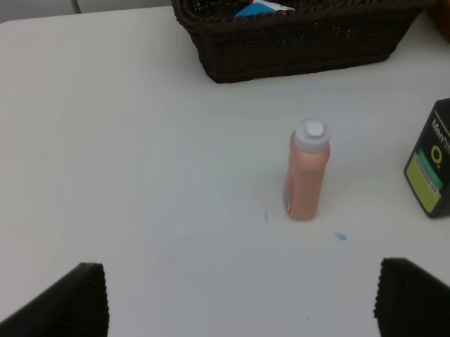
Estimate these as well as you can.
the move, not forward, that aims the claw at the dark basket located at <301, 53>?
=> Right: 8.7 cm, up: 0.5 cm.
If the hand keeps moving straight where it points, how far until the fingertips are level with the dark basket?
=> 42.7 cm.
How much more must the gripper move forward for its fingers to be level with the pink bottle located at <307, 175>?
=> 22.9 cm.
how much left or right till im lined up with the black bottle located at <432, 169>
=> Right: 18.3 cm.
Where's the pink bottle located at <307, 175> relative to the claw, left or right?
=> Right.
